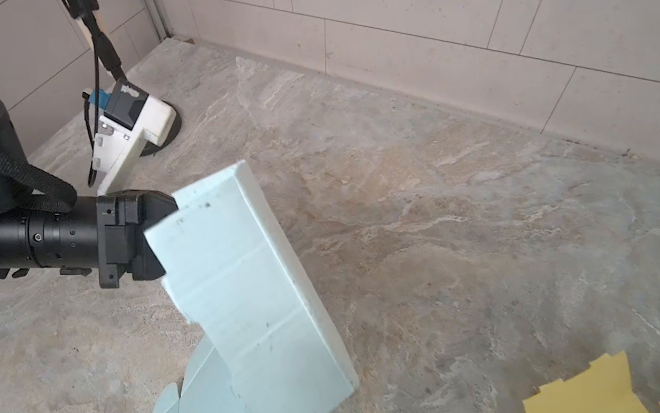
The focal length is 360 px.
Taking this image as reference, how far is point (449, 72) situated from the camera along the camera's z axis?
1.850 ft

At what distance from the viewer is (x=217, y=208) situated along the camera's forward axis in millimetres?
129

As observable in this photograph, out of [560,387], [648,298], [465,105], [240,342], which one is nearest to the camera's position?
[240,342]

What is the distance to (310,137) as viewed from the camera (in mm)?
546

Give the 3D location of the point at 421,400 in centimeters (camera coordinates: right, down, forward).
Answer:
(8.1, 16.8, 33.6)

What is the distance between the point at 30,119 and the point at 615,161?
2.941ft

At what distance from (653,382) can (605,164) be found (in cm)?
23.8

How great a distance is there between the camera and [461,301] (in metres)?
0.39

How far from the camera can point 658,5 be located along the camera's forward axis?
426 millimetres

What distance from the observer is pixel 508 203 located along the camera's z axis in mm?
464

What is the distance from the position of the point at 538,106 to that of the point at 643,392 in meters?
0.33

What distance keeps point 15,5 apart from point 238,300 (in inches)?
28.34

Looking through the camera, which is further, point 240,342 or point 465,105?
point 465,105

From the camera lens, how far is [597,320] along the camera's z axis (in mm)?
382

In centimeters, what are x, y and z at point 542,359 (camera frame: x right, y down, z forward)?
(19.0, 13.3, 35.9)

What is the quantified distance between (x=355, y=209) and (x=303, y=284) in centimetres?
32.3

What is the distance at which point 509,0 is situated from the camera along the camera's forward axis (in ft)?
1.57

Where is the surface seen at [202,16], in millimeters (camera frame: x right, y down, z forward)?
(-260, -351, 717)

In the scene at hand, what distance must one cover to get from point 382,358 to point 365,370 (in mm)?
20

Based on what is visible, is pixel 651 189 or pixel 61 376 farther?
pixel 651 189

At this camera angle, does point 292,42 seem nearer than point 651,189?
No

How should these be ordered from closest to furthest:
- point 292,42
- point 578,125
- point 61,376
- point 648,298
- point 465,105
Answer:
point 61,376 < point 648,298 < point 578,125 < point 465,105 < point 292,42

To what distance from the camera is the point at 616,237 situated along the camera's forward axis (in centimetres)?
43.4
